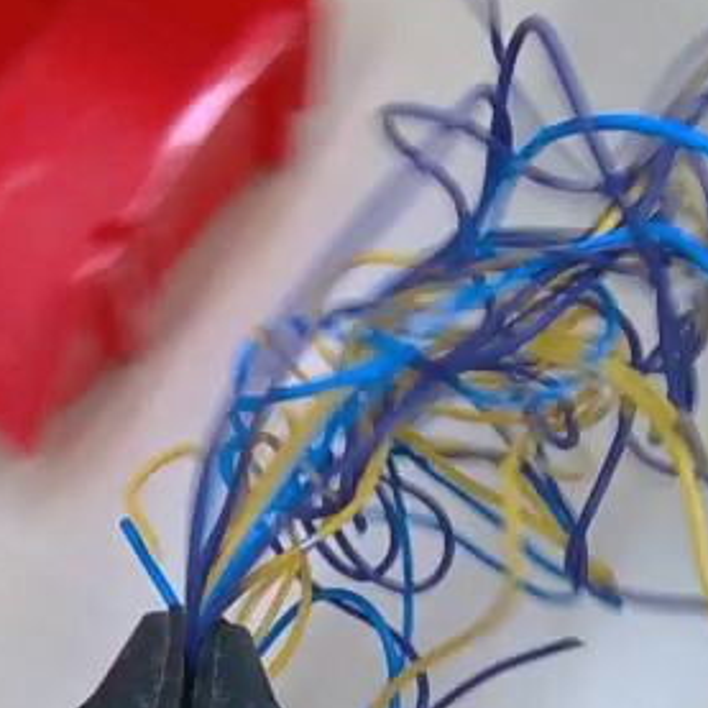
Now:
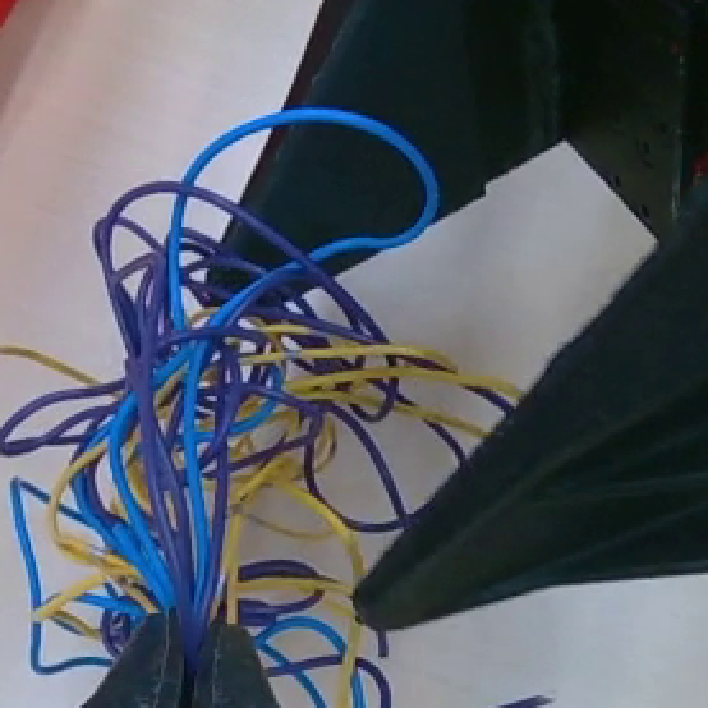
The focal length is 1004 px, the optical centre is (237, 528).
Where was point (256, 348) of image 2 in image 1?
moved
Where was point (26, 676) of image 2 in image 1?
out of view
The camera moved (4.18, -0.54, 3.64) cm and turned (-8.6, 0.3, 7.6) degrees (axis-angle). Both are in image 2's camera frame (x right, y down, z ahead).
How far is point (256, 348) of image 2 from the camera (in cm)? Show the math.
Match in image 1: it moved, so can't triangulate
Estimated depth ≈ 18.0 cm
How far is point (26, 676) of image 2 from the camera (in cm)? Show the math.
Match in image 1: out of view, so can't triangulate
Estimated depth ≈ 27.8 cm
